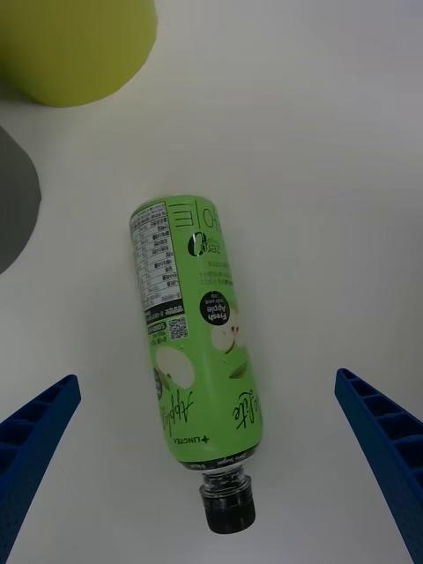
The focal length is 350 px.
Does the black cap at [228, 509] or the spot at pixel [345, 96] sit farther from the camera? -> The spot at pixel [345, 96].
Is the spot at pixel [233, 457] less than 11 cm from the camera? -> No.
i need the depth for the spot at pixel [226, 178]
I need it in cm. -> 28.4 cm.
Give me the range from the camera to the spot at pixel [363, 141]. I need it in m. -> 0.268 m.
